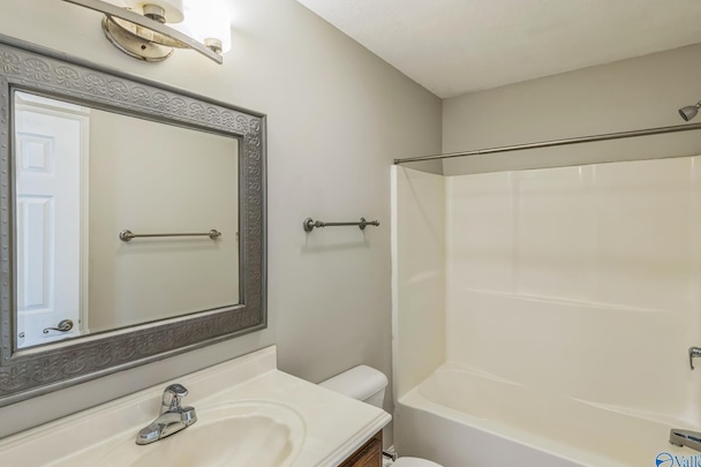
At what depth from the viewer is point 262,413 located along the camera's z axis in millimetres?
1097

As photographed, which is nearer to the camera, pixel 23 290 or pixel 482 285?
pixel 23 290

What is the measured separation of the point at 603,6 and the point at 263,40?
149cm

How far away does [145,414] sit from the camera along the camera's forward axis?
1.01 meters

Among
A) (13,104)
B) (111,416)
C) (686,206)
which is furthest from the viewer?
(686,206)

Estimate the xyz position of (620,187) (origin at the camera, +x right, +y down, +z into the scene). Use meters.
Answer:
(1.58, -0.27, 2.00)

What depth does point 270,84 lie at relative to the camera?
1379 millimetres

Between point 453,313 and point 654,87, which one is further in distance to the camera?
point 453,313

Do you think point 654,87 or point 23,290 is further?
point 654,87

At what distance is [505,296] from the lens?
2.39 m

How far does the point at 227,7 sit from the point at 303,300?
115 cm

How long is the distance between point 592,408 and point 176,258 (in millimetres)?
2379

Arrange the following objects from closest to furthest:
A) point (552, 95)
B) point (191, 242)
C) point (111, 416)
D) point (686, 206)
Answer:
point (111, 416), point (191, 242), point (686, 206), point (552, 95)

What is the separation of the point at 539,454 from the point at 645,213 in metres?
1.44

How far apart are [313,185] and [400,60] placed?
40.7 inches

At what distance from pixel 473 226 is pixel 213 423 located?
205cm

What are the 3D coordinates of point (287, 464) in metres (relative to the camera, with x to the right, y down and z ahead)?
(-0.15, 0.56, 0.85)

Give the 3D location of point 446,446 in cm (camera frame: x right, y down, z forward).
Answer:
(52, 116, 188)

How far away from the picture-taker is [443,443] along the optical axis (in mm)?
1890

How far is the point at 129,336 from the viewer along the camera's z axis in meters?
0.98

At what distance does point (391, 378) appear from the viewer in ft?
6.92

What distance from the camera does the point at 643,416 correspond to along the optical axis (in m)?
1.93

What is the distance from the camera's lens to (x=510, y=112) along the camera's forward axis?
2.42m
